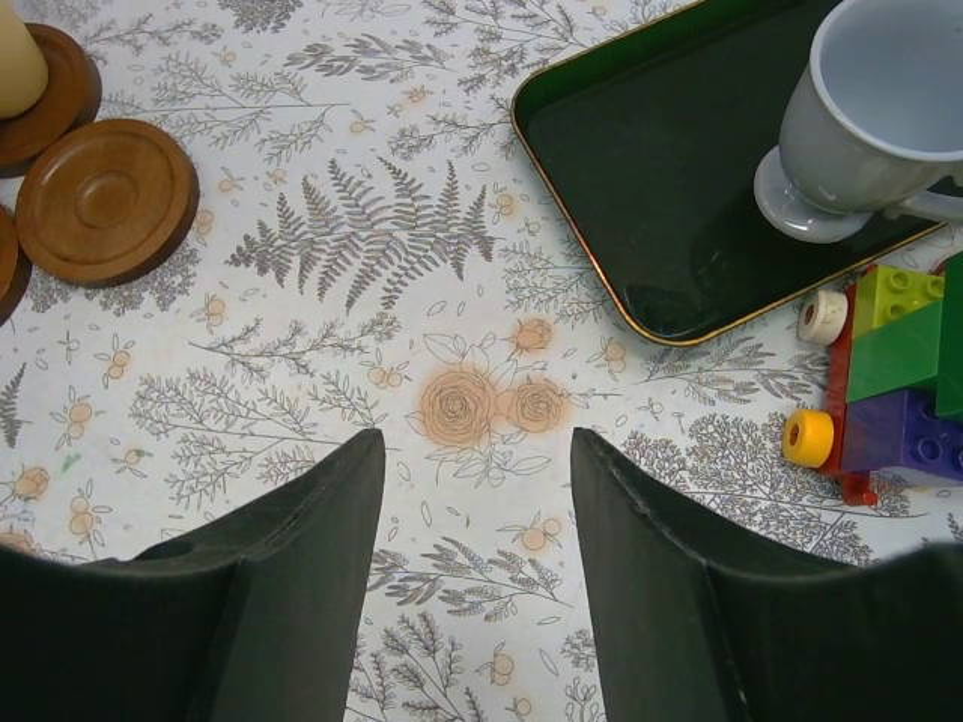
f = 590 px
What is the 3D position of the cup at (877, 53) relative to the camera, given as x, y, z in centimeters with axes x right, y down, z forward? 17.2, -13.6, 25.4
